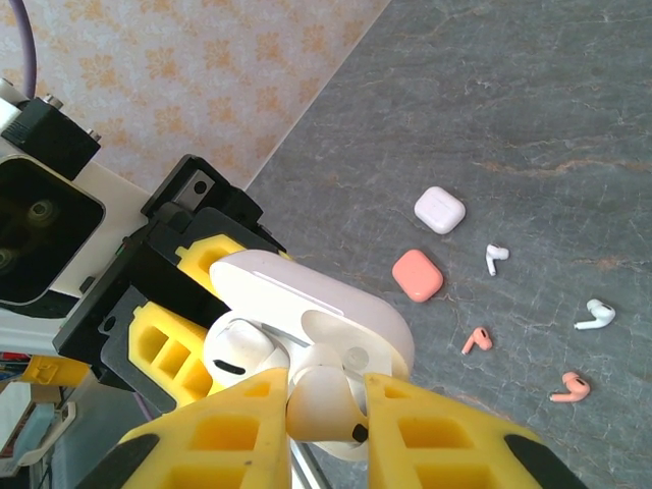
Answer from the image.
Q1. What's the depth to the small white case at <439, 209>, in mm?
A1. 461 millimetres

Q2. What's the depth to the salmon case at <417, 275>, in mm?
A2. 450 millimetres

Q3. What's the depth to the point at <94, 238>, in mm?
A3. 154 millimetres

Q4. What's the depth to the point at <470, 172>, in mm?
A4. 479 millimetres

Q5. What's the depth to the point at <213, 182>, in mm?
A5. 181 millimetres

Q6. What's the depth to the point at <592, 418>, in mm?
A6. 324 millimetres

